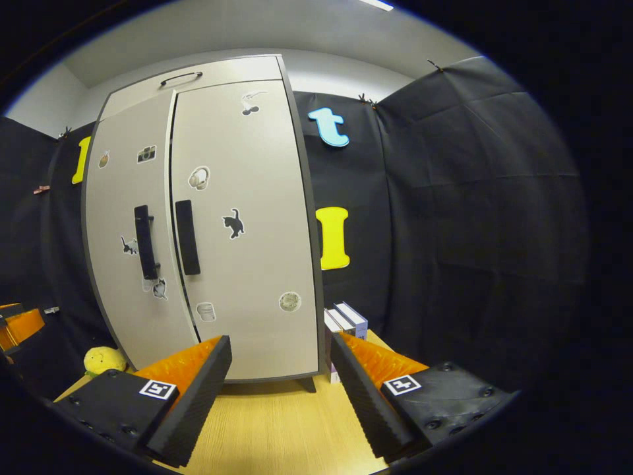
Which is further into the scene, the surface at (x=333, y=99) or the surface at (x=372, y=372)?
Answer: It's the surface at (x=333, y=99).
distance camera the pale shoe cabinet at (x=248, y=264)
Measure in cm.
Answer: Close to 34.9cm.
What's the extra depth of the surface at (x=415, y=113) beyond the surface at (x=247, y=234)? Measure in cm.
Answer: About 42.8cm.
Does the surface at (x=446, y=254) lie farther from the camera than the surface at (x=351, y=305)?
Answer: No
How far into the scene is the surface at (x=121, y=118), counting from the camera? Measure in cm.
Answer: Roughly 25.2cm.
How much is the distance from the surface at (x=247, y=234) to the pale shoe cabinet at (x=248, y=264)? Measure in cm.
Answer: Roughly 6.0cm in a straight line.
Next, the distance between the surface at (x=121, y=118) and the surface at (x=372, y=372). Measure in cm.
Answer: About 66.6cm.
